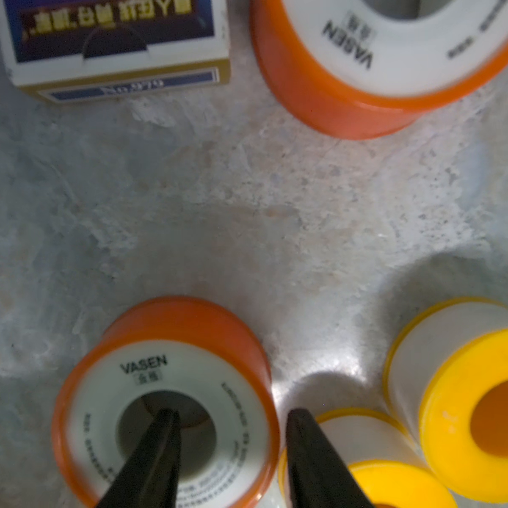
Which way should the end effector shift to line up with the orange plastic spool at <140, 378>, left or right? left
